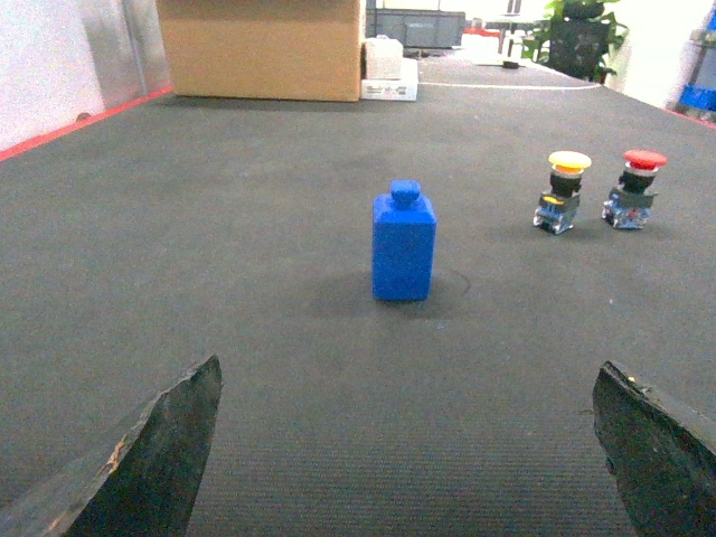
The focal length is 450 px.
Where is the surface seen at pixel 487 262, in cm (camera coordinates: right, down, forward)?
(11.0, -1.7, 42.4)

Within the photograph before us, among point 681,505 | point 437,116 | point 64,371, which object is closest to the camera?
point 681,505

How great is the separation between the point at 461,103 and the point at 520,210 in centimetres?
71.4

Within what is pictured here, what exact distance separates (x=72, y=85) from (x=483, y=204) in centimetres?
84.1

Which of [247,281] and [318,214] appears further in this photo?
[318,214]

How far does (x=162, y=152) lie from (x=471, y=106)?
72.6cm

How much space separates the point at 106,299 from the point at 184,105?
80.4cm

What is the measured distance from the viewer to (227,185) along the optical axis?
23.33 inches

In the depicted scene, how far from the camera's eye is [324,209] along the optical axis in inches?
20.76

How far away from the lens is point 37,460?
0.243 metres

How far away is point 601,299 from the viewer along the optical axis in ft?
1.236

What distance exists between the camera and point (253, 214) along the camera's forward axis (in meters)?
0.514

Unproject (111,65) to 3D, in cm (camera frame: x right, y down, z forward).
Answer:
(-58.0, -48.3, 100.6)

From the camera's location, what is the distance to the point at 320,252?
0.437 meters

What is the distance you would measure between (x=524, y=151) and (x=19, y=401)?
74.4 cm

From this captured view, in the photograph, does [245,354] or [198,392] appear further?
[245,354]

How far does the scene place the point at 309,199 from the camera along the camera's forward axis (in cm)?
55.5

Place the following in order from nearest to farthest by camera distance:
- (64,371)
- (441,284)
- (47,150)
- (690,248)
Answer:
(64,371) → (441,284) → (690,248) → (47,150)

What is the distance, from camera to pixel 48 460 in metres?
0.243

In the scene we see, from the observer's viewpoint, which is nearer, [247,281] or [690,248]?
[247,281]

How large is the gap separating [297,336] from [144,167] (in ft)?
1.537

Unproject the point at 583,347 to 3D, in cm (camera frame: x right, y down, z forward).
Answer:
(15.3, 4.8, 32.5)

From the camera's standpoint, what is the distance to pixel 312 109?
1.023 metres
